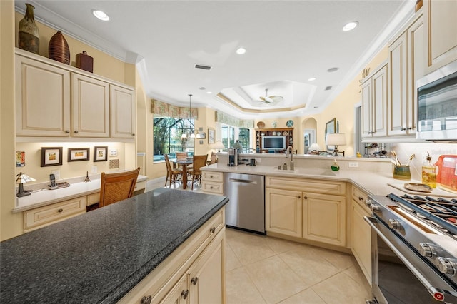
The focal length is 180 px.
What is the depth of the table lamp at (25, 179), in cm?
174.5
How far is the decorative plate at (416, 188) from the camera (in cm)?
149.1
